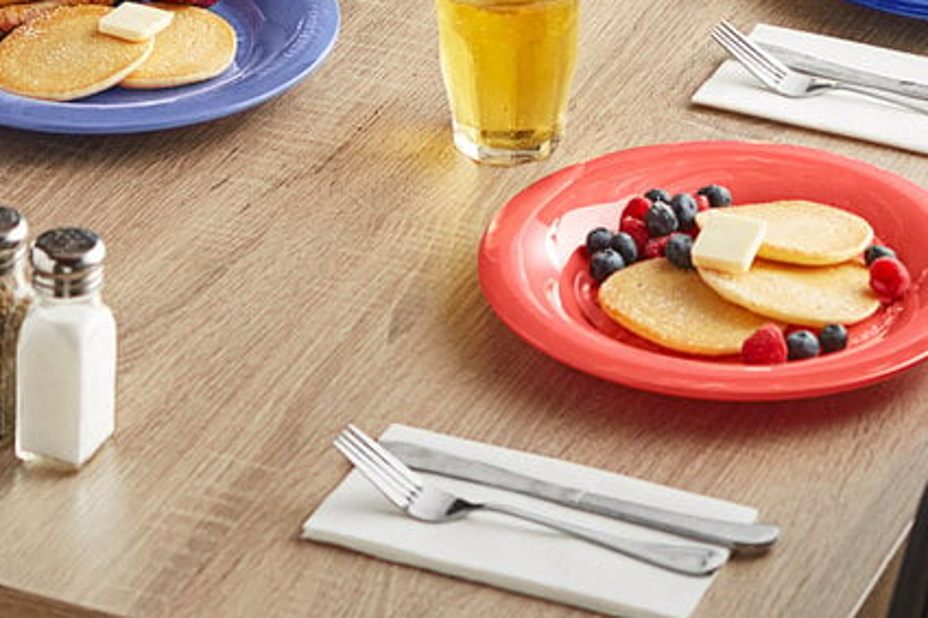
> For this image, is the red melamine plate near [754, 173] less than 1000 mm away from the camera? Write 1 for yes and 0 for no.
0
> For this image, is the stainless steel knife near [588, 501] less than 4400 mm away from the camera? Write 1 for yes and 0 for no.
1
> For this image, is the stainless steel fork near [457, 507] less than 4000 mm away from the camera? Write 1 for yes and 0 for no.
1
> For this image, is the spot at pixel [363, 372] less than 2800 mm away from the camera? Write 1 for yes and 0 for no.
1
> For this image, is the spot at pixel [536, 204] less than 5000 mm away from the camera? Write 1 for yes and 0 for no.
1
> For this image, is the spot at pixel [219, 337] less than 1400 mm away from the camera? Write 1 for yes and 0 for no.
0
